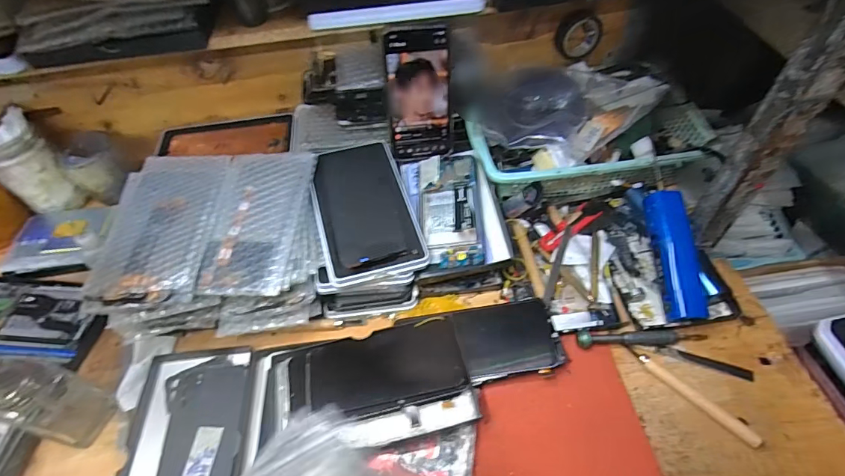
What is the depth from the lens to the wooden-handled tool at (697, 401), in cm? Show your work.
Opposite edges: (628, 349), (762, 445)
Actual size parallel to the image plane: about 15.1 cm
Apparent size = sqrt((762 - 628)^2 + (445 - 349)^2) = 165 px
Focal length: about 430 px
Distance from the camera = focal length * actual size / apparent size = 430 * 15.1 / 165 = 39.4 cm
